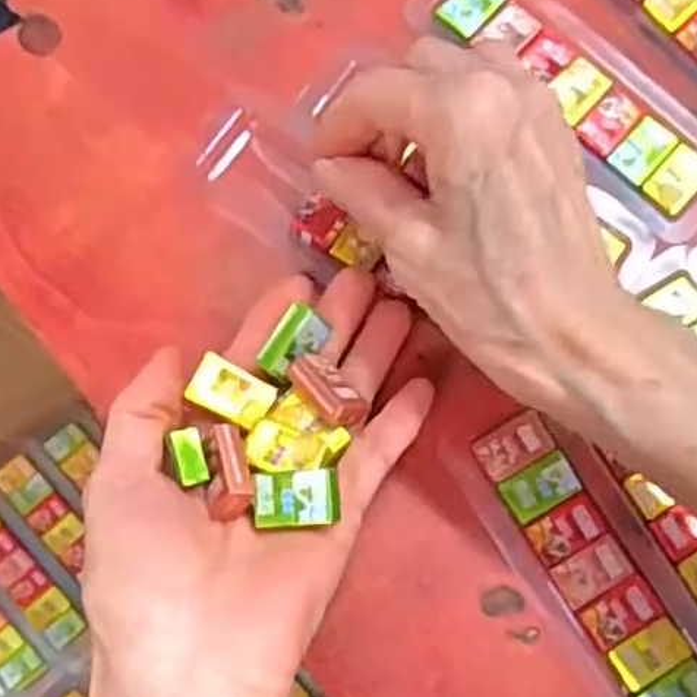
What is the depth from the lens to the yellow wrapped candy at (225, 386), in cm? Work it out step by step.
Opposite edges: (194, 373), (266, 415)
Physical size across the line of sight ≈ 2.7 cm
Size in pixels = √((266 - 194)² + (415 - 373)²) = 83 px
Focal length ≈ 870 px
Distance from the camera = focal length × physical size / size in pixels = 870 × 2.7 / 83 = 28.3 cm
